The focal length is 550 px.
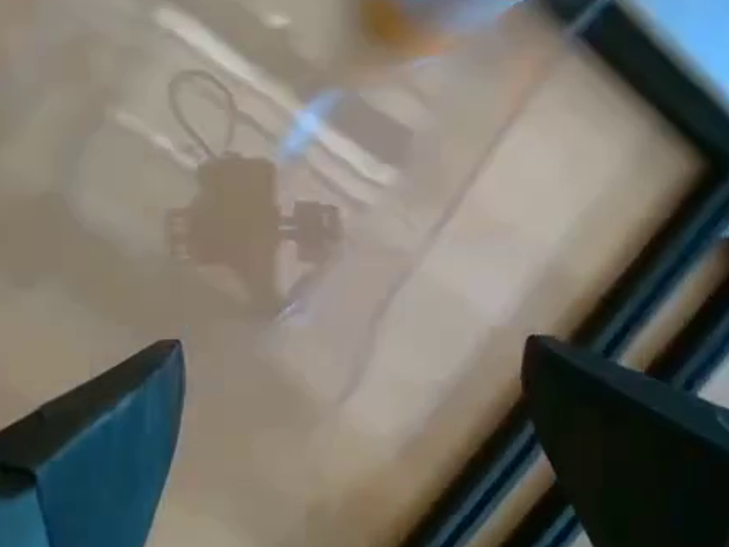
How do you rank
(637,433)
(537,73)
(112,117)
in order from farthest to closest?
(537,73) → (112,117) → (637,433)

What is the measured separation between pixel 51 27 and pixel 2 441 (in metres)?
0.267

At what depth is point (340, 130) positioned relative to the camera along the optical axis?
0.294 m

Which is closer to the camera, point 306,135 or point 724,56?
point 306,135

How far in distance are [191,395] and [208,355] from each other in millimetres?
25

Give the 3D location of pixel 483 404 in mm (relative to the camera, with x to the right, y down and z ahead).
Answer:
(69, 78, 334)

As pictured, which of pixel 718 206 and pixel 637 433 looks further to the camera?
pixel 718 206

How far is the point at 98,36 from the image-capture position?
0.863 ft

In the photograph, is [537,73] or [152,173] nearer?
[152,173]

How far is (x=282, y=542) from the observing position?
1.047 ft

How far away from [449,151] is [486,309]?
3.66 inches

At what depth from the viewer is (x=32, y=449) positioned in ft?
0.194

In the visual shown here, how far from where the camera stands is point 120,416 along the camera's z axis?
7.3cm

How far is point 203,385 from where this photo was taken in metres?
0.297

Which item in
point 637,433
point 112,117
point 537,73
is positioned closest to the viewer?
point 637,433

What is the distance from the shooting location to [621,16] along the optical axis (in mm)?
309

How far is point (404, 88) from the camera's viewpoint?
0.299 metres

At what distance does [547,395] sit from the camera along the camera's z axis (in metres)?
0.103

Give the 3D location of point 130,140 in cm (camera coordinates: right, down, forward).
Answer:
(-12.0, -6.8, 27.3)

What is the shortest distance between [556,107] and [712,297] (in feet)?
0.482

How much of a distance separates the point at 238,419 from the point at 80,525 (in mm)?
249

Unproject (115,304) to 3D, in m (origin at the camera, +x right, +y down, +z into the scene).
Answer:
(-0.133, 0.017, 0.282)

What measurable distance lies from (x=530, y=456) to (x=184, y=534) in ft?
0.675
